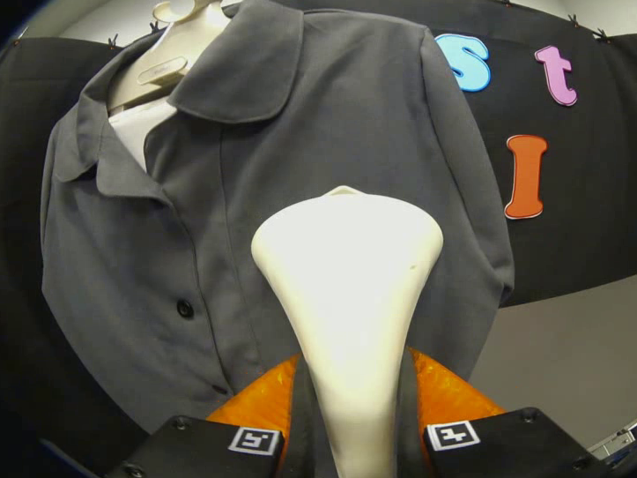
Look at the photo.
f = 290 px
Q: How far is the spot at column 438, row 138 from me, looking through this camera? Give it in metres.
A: The depth is 0.168 m.
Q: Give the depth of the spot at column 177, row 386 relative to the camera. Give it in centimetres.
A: It's about 23.5 cm away.
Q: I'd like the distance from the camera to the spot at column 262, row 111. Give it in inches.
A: Close to 6.3 in.
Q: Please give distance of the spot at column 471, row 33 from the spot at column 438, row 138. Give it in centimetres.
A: 96.9 cm or so.
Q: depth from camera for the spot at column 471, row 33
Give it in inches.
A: Roughly 24.8 in from the viewpoint.
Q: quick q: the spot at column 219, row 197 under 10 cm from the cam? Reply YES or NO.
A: NO
